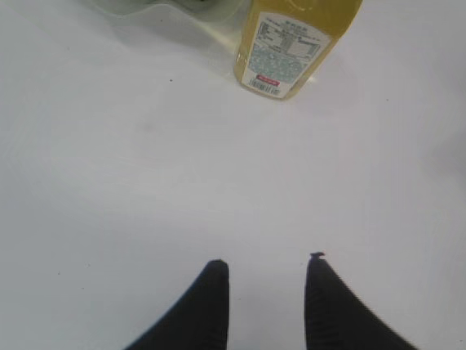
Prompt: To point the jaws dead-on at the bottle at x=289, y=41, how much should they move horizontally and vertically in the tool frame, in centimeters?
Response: Right 1.4 cm, up 6.6 cm

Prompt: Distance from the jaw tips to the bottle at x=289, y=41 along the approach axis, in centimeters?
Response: 15.3 cm

